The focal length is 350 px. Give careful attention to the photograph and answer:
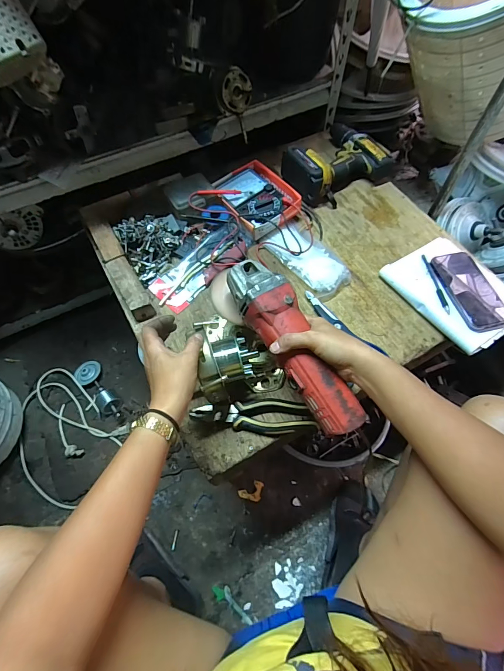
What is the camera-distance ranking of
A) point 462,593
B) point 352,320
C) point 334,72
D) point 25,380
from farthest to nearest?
point 25,380 > point 334,72 > point 352,320 > point 462,593

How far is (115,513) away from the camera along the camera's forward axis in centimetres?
31.7

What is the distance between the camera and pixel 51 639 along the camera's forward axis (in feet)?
0.832

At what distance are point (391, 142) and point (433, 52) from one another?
364 mm

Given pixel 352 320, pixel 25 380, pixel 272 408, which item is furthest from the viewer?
pixel 25 380

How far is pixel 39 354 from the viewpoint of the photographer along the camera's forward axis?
941mm

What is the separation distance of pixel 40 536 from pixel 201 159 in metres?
0.848

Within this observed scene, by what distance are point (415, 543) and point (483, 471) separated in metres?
0.146

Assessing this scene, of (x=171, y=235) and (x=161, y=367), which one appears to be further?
(x=171, y=235)

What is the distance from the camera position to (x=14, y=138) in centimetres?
60.9

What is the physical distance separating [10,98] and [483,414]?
0.855 metres

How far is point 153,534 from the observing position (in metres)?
0.744

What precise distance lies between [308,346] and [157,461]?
211 millimetres

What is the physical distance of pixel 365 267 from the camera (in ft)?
2.225

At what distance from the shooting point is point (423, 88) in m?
0.729

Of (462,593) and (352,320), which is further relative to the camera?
(352,320)

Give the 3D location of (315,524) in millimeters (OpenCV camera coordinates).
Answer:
(139, 413, 760)

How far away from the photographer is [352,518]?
695 mm

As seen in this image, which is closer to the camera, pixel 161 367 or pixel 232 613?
pixel 161 367

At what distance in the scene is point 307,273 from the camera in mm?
661

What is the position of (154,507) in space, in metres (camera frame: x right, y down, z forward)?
(-0.217, 0.382, 0.774)

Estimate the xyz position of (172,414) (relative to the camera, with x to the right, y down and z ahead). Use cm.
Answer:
(-9.0, 9.0, 39.6)

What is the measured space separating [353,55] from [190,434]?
3.075 ft
